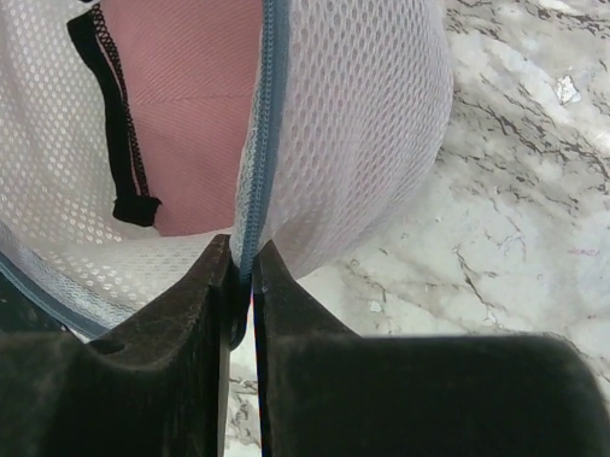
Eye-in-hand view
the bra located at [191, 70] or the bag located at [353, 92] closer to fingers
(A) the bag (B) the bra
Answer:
(A)
